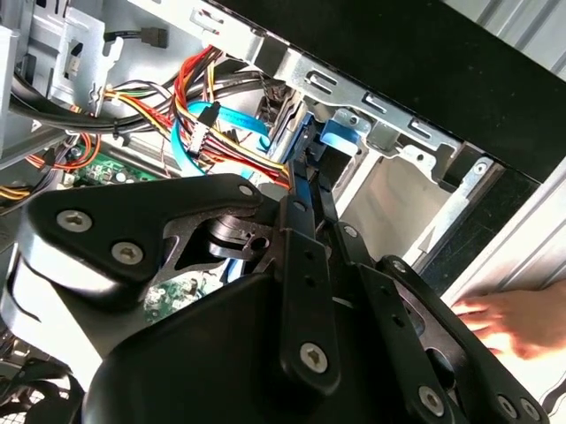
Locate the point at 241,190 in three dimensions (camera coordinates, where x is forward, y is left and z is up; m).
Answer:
(0.113, 0.013, 0.006)

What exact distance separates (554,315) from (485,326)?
0.243 feet

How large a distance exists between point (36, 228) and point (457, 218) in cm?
15.7

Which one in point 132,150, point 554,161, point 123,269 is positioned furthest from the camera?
point 132,150

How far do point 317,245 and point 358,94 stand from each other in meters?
0.068

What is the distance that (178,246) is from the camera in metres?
0.095

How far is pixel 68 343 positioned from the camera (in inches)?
2.66

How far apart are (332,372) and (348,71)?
4.09 inches

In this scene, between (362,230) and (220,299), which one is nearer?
(220,299)

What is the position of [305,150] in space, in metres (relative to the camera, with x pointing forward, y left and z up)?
(0.164, -0.011, 0.028)

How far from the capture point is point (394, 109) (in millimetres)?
139

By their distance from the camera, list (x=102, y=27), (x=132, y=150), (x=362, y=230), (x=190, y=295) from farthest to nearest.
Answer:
1. (x=190, y=295)
2. (x=132, y=150)
3. (x=362, y=230)
4. (x=102, y=27)

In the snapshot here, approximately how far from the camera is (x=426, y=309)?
0.354 ft

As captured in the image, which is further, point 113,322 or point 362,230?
point 362,230

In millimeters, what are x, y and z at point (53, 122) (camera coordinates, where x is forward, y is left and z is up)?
(219, 144, 56)

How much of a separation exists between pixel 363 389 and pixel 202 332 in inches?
1.37

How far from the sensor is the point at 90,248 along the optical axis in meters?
0.067

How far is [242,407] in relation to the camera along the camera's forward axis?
0.058 metres

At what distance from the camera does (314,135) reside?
16.0 cm

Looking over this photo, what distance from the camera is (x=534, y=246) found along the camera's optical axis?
0.367m

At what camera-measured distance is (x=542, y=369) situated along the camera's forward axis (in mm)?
489

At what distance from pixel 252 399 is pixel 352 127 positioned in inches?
4.75

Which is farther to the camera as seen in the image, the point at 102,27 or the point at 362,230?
the point at 362,230
